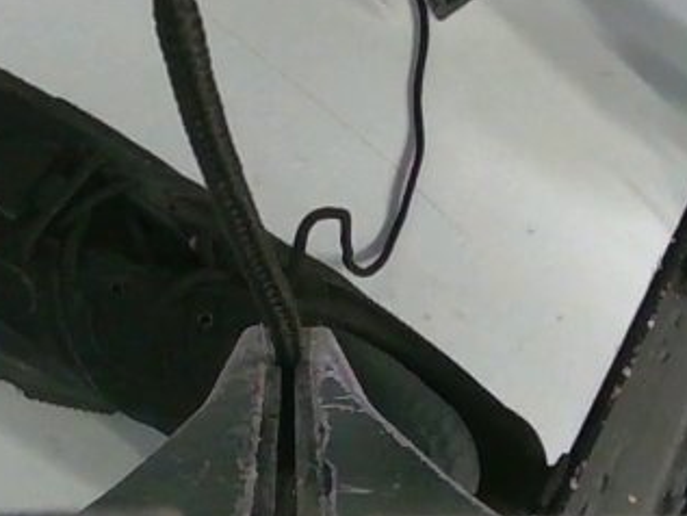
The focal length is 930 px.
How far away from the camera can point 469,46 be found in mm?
490

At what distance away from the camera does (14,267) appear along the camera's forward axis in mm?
286

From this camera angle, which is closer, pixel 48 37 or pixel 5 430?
pixel 5 430

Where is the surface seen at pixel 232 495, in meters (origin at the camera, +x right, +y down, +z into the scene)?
(-0.010, 0.020, 0.080)

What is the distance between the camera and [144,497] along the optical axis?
0.081 meters

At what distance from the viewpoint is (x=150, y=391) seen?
0.293 metres

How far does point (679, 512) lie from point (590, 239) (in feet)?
0.459

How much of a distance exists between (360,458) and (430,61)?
40.5cm

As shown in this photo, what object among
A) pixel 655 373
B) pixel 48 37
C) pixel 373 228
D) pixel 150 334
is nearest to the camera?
pixel 150 334

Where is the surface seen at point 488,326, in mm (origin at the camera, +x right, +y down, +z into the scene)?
(68, 32, 444)

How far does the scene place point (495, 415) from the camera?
1.063 ft

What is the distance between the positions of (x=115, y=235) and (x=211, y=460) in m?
0.214

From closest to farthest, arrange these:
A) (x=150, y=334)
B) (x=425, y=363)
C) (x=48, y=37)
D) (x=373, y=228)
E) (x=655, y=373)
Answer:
(x=150, y=334)
(x=425, y=363)
(x=48, y=37)
(x=373, y=228)
(x=655, y=373)

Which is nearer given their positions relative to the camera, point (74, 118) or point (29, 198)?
point (29, 198)

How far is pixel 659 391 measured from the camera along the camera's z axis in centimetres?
47.6

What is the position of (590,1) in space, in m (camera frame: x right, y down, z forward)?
(0.142, -0.149, 0.539)

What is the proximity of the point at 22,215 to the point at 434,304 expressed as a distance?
20.7 cm

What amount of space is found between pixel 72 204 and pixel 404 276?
181 millimetres

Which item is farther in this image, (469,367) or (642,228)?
(642,228)

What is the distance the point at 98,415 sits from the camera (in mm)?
355

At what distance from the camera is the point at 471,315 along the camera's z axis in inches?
17.40

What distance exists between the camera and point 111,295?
28.6 centimetres

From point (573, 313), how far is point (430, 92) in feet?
0.431
